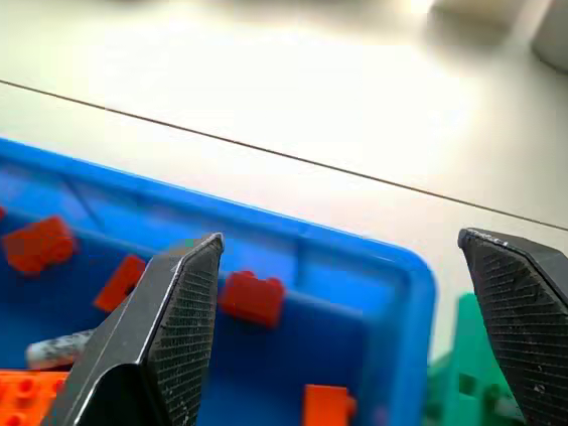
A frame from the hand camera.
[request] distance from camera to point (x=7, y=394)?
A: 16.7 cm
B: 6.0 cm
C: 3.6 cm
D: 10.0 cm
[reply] A: 16.7 cm
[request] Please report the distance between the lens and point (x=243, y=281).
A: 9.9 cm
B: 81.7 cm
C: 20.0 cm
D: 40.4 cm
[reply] C: 20.0 cm
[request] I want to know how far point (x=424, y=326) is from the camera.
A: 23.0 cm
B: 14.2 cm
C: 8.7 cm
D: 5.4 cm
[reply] B: 14.2 cm
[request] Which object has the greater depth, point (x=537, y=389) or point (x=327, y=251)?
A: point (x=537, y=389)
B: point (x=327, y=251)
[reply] B: point (x=327, y=251)
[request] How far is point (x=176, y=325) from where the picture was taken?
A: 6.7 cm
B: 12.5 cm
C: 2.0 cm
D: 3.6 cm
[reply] A: 6.7 cm
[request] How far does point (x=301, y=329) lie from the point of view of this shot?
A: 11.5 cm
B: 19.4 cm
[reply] B: 19.4 cm
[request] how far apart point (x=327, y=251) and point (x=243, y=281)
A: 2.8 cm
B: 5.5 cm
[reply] B: 5.5 cm
